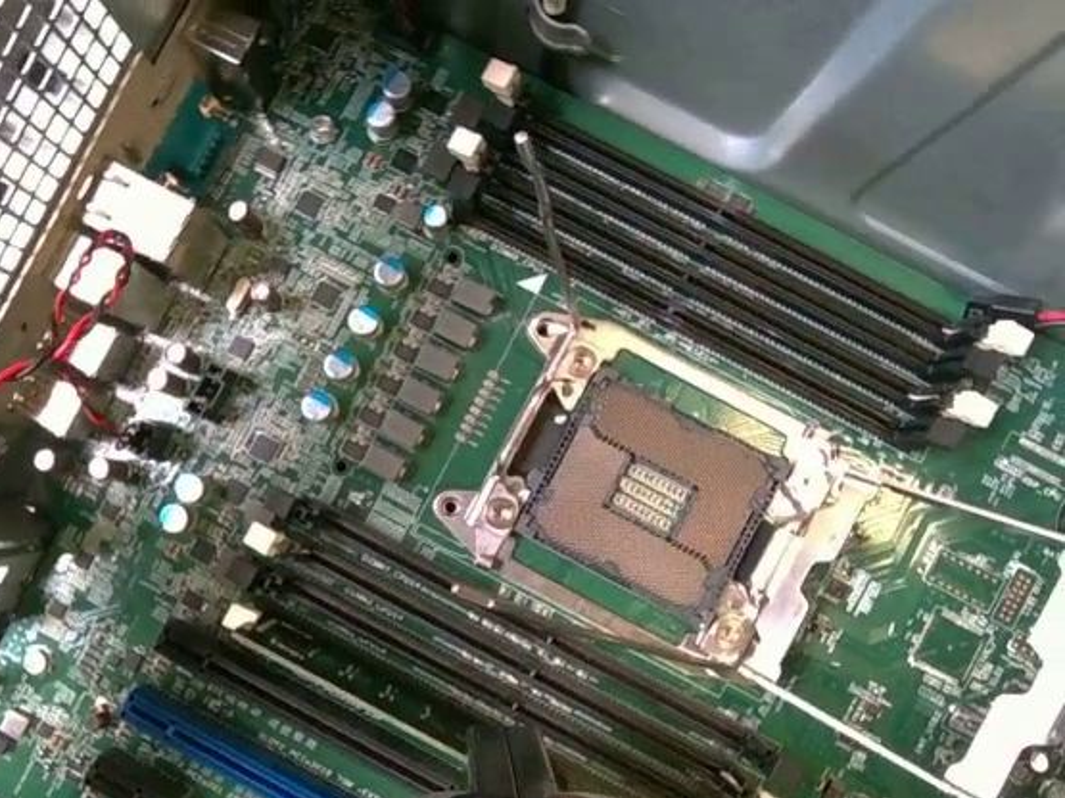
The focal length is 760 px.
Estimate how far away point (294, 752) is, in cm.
21.0
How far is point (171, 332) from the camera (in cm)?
21.4
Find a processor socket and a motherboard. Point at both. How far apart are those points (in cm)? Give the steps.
Processor socket: at (649, 497), depth ≈ 20.9 cm
Motherboard: at (712, 526), depth ≈ 20.7 cm
Gap in the image plane ≈ 1.9 cm
Depth gap = 20.9 − 20.7 = 0.2 cm
Distance = √(gap in the image plane² + depth gap²) = √(1.9² + 0.2²) = 1.9 cm
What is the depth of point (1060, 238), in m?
0.172
